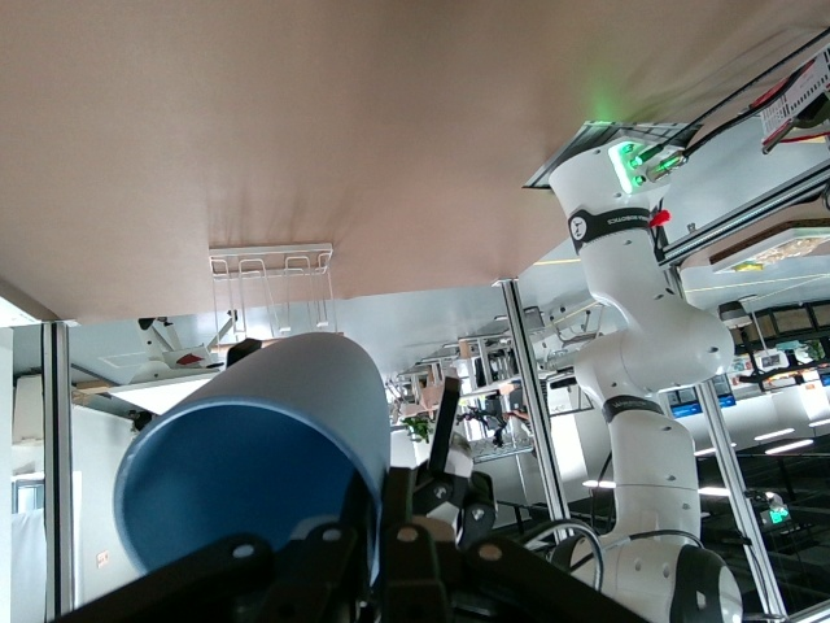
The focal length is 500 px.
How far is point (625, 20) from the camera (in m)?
0.54
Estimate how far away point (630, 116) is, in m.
0.73
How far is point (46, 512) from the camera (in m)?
1.03
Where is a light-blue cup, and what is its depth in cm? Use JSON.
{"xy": [257, 454], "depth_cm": 20.0}
